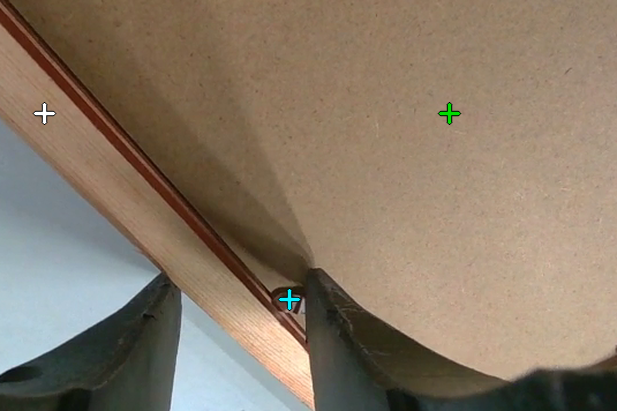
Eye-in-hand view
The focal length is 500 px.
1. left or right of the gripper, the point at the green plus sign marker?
right
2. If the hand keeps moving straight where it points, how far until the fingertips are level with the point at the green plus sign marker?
0.024 meters
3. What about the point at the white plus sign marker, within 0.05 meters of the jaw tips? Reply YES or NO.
NO
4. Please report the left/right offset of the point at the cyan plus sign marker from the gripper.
0.014 meters right
